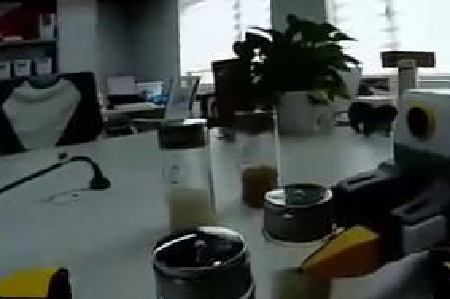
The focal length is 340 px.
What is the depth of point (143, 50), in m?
5.042
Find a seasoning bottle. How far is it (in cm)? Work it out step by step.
Location: (183, 139)
Endpoints: (164, 177), (210, 171)
Span in the image = √((210 - 164)² + (177 - 171)²) = 46 px
Physical span ≈ 4.8 cm
Distance from the camera = focal length · physical span / span in the image = 340 · 4.8 / 46 = 35.5 cm
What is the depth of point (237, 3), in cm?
350.2
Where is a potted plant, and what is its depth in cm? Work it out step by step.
Location: (296, 64)
Endpoints: (286, 28), (326, 125)
Span in the image = √((326 - 286)² + (125 - 28)²) = 105 px
Physical span ≈ 32.5 cm
Distance from the camera = focal length · physical span / span in the image = 340 · 32.5 / 105 = 105.2 cm
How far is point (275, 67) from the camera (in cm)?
100.8
